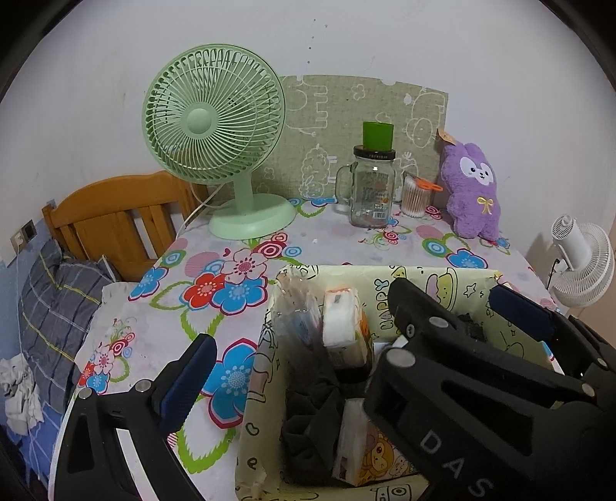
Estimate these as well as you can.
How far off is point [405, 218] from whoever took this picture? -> 44.8 centimetres
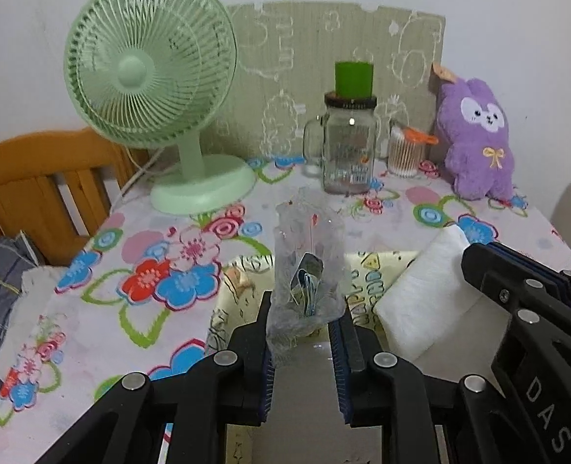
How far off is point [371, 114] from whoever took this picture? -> 36.6 centimetres
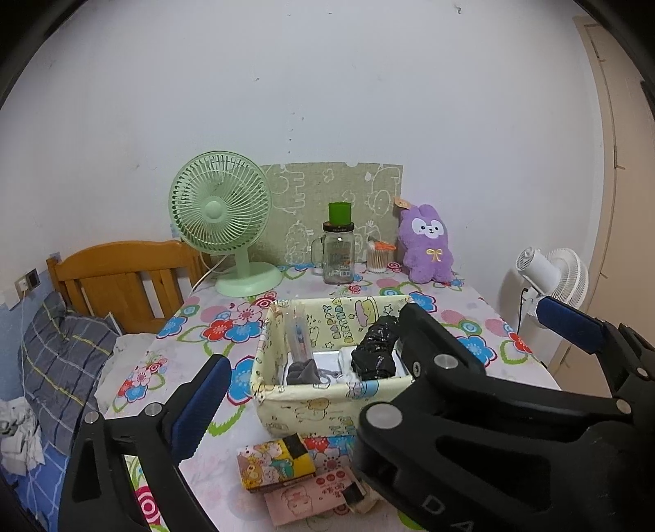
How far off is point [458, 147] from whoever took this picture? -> 57.8 centimetres
